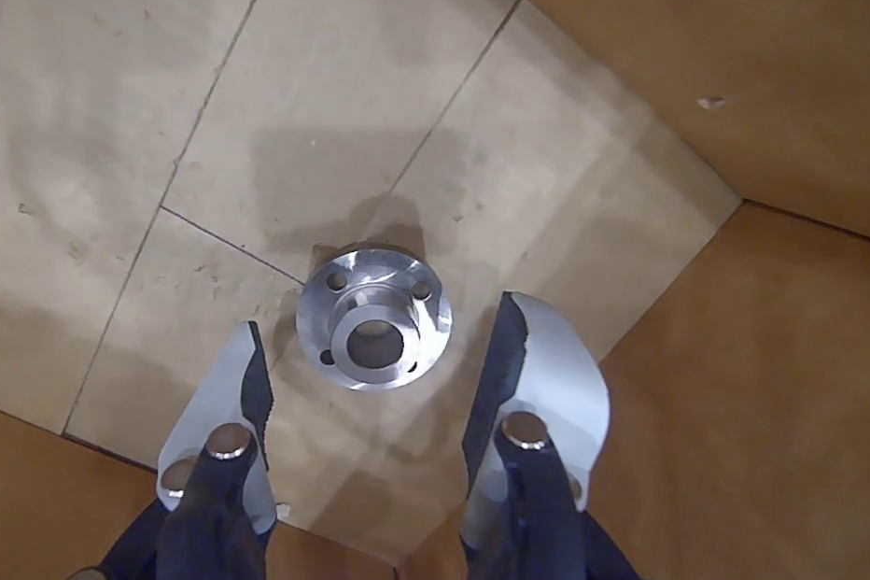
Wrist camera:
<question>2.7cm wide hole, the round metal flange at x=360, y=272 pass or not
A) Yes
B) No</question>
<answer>B)</answer>
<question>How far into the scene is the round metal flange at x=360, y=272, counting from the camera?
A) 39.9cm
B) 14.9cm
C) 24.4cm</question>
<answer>B)</answer>
